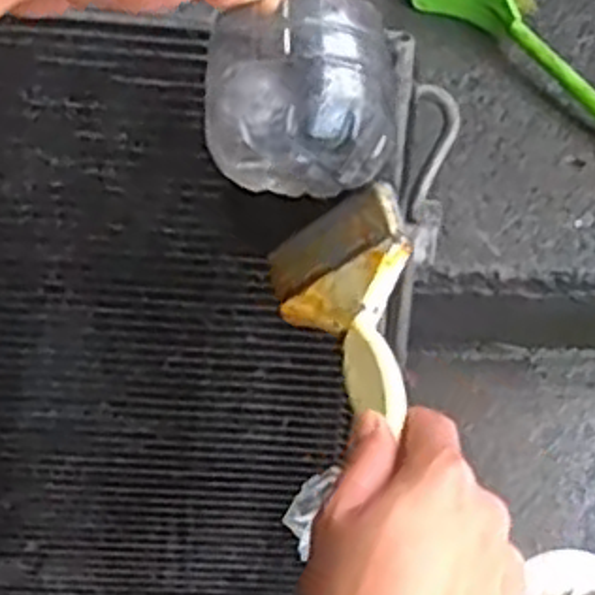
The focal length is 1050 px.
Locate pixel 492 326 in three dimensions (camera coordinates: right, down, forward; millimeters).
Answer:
(147, 22, 789)

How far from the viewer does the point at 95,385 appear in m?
0.570

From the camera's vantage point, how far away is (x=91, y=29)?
1.582 feet

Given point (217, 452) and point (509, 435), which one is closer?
point (217, 452)

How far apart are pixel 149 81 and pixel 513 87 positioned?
448 mm

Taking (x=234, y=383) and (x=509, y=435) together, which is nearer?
(x=234, y=383)

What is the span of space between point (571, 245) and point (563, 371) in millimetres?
104

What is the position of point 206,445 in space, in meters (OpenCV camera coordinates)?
(-0.051, 0.083, 0.592)

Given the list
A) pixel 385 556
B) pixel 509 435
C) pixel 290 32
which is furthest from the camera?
pixel 509 435

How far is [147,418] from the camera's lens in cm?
58.1

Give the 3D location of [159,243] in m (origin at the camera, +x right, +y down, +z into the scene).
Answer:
(-0.069, -0.027, 0.531)

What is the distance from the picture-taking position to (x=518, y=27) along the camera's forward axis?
33.91 inches

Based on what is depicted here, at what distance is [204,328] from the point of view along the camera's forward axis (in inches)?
21.84

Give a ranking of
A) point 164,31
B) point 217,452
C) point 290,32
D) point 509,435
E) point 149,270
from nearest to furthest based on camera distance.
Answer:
point 290,32, point 164,31, point 149,270, point 217,452, point 509,435

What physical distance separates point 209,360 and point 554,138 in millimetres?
400

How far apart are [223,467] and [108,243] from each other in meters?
0.150

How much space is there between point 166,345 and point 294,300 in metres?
0.111

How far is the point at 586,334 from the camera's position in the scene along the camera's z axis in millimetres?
801

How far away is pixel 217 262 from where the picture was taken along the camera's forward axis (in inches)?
21.13

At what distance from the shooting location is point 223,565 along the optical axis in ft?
2.078

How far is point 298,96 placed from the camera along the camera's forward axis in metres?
0.416

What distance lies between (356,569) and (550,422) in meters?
0.451

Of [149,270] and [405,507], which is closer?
[405,507]
